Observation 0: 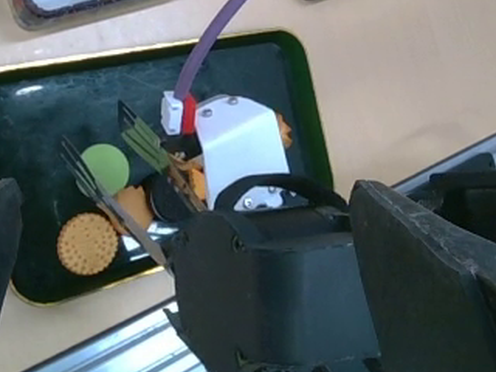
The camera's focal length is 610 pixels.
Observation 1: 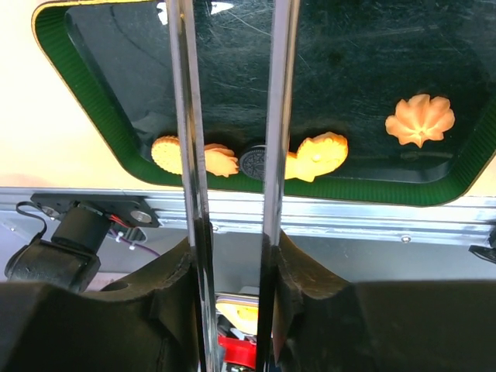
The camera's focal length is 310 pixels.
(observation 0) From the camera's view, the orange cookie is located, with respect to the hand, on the left.
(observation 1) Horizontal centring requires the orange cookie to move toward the left.
